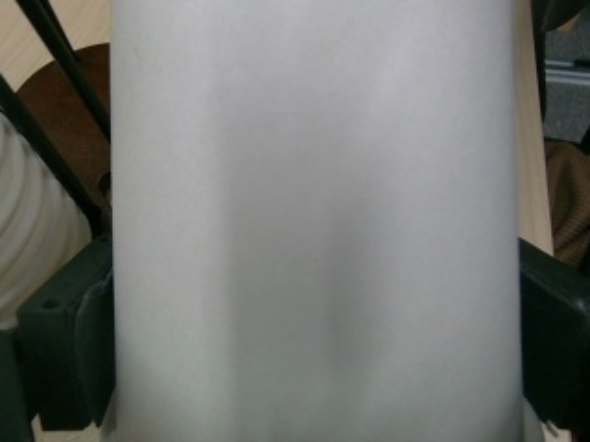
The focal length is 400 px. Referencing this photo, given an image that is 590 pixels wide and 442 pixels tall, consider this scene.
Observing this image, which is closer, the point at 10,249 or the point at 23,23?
the point at 10,249

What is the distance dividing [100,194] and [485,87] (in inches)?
7.17

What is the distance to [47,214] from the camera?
0.143 m

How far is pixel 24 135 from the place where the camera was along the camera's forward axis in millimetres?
136

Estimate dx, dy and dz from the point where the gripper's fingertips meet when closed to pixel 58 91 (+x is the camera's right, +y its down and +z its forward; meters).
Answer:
(-0.142, -0.085, 0.114)

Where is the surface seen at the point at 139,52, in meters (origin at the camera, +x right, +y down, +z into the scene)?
(-0.023, -0.025, 0.057)

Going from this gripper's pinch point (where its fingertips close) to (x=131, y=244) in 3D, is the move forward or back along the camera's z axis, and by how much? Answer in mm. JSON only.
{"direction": "back", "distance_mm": 52}

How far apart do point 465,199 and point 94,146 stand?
20.2cm

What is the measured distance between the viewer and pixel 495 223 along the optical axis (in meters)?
0.061

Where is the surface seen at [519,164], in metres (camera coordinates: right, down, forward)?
(0.115, -0.029, 0.215)

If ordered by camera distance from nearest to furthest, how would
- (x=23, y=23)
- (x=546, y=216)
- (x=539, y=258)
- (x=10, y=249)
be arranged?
(x=539, y=258) → (x=10, y=249) → (x=546, y=216) → (x=23, y=23)

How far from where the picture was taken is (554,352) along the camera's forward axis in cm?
6.6

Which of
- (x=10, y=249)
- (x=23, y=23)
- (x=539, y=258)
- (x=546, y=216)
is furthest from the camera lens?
(x=23, y=23)

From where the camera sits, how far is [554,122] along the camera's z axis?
982 mm

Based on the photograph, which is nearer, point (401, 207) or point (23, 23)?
point (401, 207)

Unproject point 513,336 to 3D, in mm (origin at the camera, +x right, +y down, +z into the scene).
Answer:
(34, 18, 66)

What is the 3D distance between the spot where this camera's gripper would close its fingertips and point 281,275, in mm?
59

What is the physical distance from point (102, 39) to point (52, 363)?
0.277m

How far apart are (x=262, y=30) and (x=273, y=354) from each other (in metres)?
0.043

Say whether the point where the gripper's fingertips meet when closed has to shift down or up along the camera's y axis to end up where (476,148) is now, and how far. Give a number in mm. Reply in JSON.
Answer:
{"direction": "up", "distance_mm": 18}

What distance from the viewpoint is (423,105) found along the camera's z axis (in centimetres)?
5.5

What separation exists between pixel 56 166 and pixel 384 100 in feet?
0.478

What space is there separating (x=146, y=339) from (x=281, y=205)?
3.0cm

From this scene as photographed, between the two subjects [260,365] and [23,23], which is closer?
[260,365]

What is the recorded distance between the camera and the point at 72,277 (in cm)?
6.9

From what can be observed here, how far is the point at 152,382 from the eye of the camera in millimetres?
60

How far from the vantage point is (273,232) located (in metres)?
0.054
